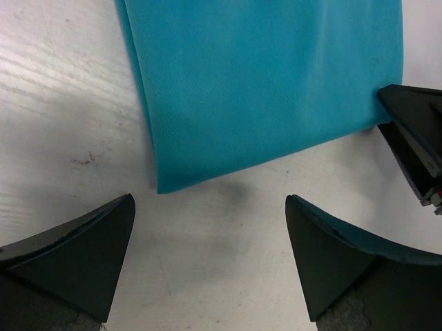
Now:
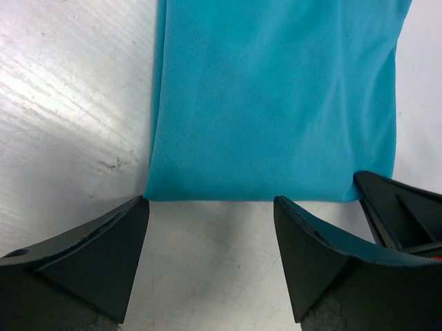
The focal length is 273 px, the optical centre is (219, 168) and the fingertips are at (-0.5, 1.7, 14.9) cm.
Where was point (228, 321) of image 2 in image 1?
[240, 274]
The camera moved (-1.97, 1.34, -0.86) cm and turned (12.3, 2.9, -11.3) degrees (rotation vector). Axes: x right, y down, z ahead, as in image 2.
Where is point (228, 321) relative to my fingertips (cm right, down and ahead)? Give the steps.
In image 1: (240, 274)
Lens distortion: small
Corrected for the turn = (240, 274) rotated by (-12.3, -2.9, 11.3) degrees = (198, 349)
Disparity in x = 198 - 228 = -30 px
Pixels from centre = 198 - 219 = -21 px
Depth = (focal length * move right - pixels from centre * move ahead) / disparity = (273 * (-1.97) - (-21) * (-0.86)) / (-30) = (-537.81 - 18.06) / (-30) = -555.87 / (-30) = 18.5 cm
Right of the camera = (x - centre x) * depth / focal length = (228 - 219) * 18.5 / 273 = 0.6 cm
Down from the camera = (y - centre y) * depth / focal length = (321 - 168) * 18.5 / 273 = 10.4 cm
Offset = (right, down, depth) - fingertips = (0.6, 10.4, 18.5) - (-0.5, 1.7, 14.9) = (1.1, 8.7, 3.6) cm
Between the fingers? no
